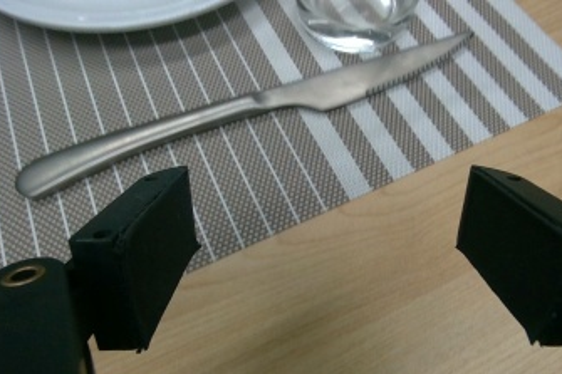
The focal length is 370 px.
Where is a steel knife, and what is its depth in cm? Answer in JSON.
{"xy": [237, 114], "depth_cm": 17.3}
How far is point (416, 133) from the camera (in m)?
0.177
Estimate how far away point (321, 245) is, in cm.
15.4
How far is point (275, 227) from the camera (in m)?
0.156
